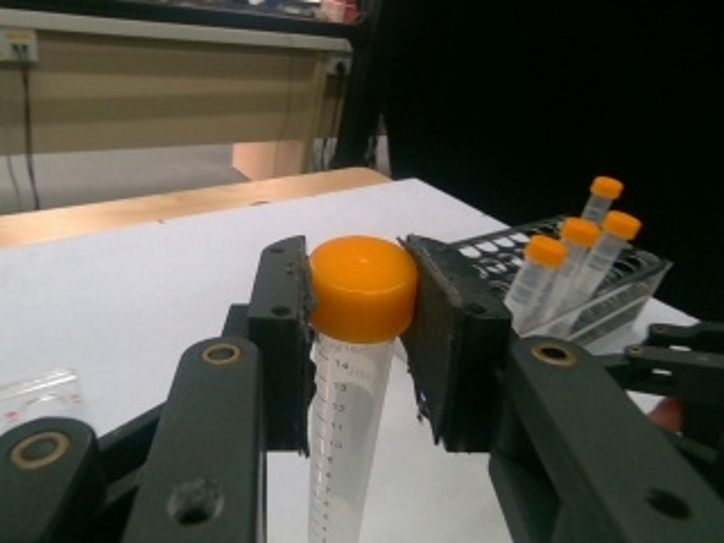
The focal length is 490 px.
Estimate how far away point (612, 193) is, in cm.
40.6
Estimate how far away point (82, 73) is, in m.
1.409
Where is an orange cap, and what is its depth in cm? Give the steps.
Pixel: (363, 268)
Edge pixels: (315, 289), (415, 289)
Size in pixels = 415 - 315 = 100 px
Actual size ~ 1.9 cm
Depth = focal length * actual size / size in pixels = 490 * 1.9 / 100 = 9.3 cm
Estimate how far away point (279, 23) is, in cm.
150.9
